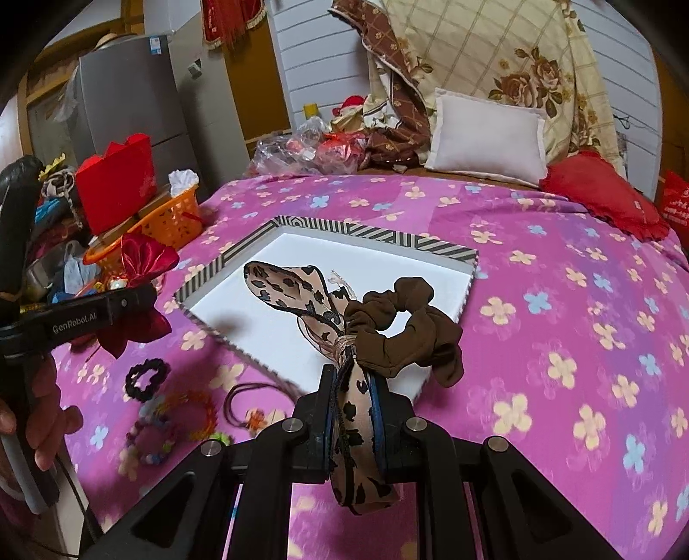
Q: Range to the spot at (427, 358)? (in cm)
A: 12.0 cm
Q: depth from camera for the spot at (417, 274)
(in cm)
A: 31.4 cm
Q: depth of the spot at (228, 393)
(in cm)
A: 23.0 cm
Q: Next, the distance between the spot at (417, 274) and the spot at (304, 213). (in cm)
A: 30.5 cm
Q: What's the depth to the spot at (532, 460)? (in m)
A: 0.139 m
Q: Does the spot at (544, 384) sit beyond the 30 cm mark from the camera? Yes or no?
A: no
